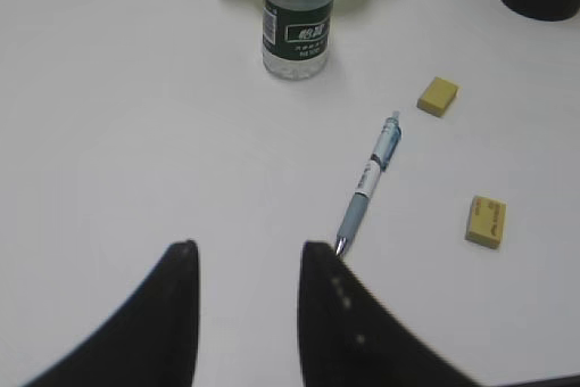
Operator: What is the maximum extent of the small yellow eraser seen at x=487, y=217, in centimetres?
Robot: 3.3
Operator: How far does the small yellow eraser seen at x=487, y=217 lie from the point of view of this shot, in centimetres?
Robot: 38.9
